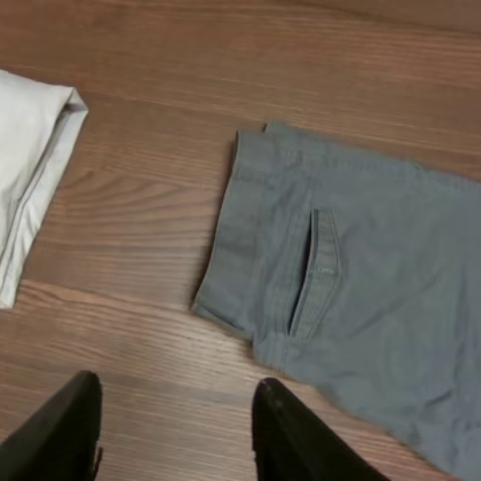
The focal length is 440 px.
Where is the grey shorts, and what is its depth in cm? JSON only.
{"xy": [409, 287], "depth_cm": 40.7}
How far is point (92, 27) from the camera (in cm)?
49.2
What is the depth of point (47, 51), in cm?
48.2
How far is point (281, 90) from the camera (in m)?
0.482
